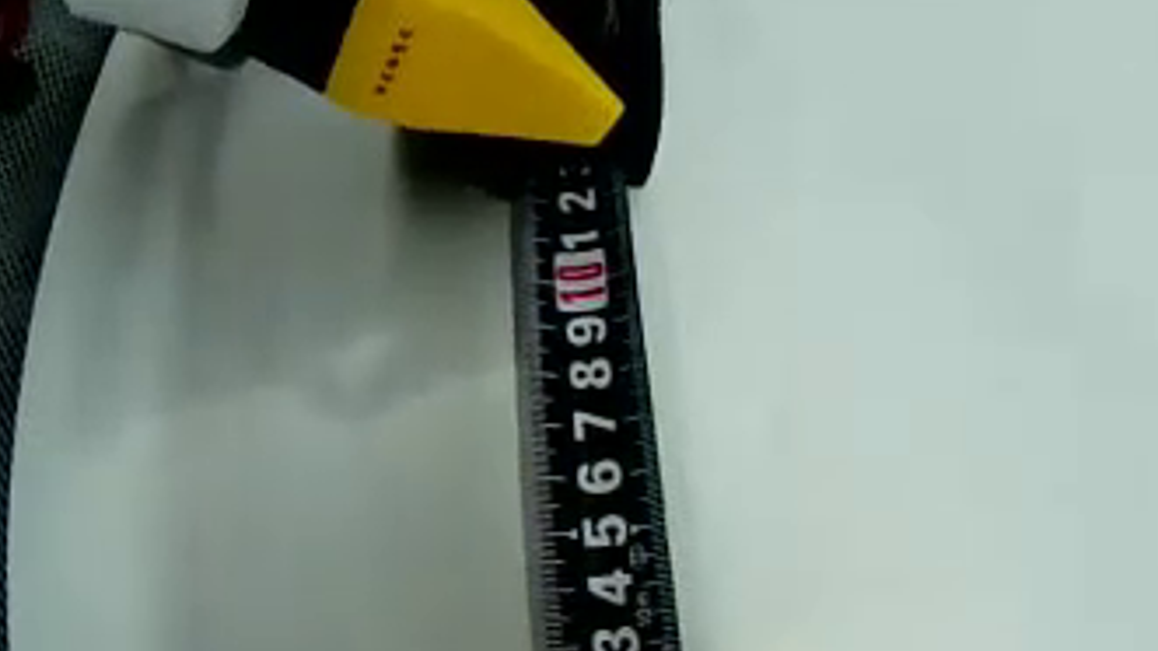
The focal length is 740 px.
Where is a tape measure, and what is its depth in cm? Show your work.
Pixel: (610, 649)
Edges: (527, 503), (659, 487)
Apparent span = √((659 − 527)² + (503 − 487)²) = 133 px
Actual span ≈ 2.2 cm
Depth = focal length × actual span ÷ apparent span = 740 × 2.2 ÷ 133 = 12.2 cm
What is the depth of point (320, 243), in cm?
16.8
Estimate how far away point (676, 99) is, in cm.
17.7
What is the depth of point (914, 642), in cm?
13.3
